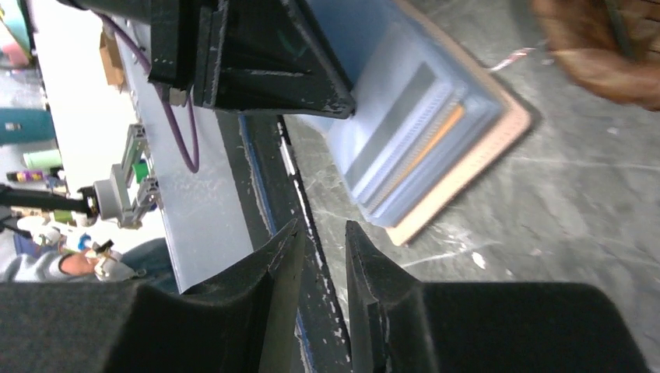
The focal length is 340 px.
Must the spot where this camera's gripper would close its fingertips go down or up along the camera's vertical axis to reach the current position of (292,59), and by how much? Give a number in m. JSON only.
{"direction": "up", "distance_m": 0.079}

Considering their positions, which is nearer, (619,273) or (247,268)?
(247,268)

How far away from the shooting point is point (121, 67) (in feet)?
7.477

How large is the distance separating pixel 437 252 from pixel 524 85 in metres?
0.096

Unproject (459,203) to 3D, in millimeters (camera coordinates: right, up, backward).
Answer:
(64, -10, -176)

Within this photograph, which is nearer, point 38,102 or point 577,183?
point 577,183

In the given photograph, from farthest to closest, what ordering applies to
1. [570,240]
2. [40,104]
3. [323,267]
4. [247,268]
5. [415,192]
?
[40,104], [323,267], [415,192], [570,240], [247,268]

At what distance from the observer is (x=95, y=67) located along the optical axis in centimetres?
239.8

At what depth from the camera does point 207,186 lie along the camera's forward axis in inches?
18.05

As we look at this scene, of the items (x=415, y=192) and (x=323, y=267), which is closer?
(x=415, y=192)

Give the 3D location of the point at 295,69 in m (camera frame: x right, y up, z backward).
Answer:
(-0.020, 0.056, -0.165)

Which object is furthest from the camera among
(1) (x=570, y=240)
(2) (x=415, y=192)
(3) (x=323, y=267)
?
(3) (x=323, y=267)

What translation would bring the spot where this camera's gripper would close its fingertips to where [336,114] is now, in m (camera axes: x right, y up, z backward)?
(0.006, 0.058, -0.038)

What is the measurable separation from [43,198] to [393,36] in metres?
1.077

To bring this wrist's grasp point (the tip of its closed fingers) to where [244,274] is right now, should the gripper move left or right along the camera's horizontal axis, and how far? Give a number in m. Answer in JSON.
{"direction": "left", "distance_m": 0.017}

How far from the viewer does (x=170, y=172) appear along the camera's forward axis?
601 mm

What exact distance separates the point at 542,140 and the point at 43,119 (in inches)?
111.93

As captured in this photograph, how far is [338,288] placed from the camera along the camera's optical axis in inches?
10.63

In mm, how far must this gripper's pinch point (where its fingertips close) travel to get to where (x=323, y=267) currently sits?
142

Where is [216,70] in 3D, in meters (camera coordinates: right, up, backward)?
(-0.051, 0.049, -0.143)

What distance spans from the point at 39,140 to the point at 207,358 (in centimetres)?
283.1

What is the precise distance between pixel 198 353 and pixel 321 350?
0.938 feet

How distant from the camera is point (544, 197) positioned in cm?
14.4

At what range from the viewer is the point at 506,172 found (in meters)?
0.155

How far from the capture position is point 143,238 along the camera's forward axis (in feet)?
3.542

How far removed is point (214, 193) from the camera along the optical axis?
0.441 meters
